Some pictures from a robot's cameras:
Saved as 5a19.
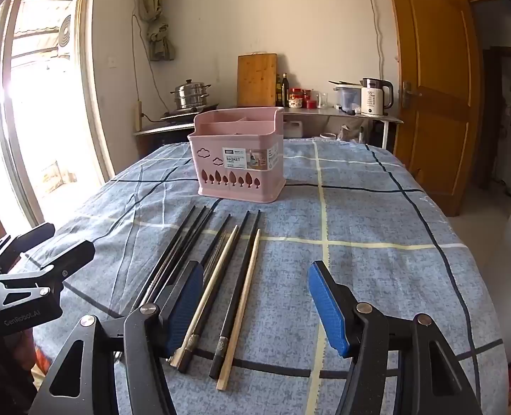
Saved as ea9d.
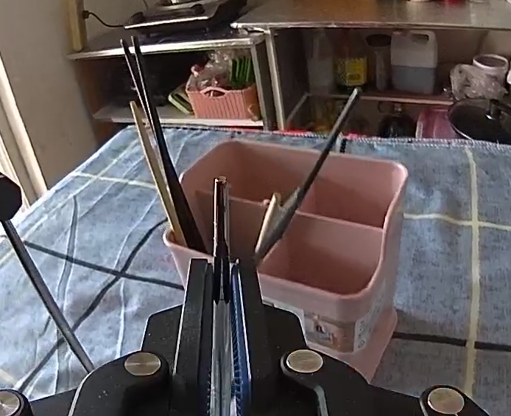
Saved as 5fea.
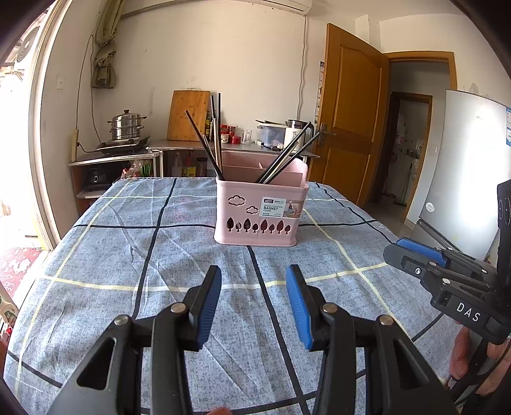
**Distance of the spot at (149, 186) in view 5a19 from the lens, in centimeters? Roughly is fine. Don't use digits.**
Forty-three centimetres.

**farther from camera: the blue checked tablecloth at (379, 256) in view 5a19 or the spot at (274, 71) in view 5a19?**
The spot at (274, 71) in view 5a19.

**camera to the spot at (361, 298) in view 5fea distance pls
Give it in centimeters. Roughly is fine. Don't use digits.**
Twenty-three centimetres.

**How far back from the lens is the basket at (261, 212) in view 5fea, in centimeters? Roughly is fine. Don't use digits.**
Thirty-one centimetres.

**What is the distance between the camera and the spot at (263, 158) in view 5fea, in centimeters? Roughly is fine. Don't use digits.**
Thirty-six centimetres.

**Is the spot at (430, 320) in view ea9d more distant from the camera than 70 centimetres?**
No.

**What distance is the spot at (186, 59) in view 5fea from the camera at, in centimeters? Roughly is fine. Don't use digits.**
One hundred fourteen centimetres.

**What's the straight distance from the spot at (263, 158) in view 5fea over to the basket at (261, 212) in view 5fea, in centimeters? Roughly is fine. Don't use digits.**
Twelve centimetres.

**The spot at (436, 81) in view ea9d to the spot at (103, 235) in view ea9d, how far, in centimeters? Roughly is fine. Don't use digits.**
One hundred twenty-seven centimetres.

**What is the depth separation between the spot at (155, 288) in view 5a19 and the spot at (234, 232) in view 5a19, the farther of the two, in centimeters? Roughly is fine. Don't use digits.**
Seven centimetres.

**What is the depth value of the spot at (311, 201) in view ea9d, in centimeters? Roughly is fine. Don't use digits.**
Thirty-two centimetres.

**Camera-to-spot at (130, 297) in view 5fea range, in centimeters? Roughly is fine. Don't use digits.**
Nineteen centimetres.

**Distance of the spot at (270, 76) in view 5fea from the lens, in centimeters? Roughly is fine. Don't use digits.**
One hundred thirty-six centimetres.

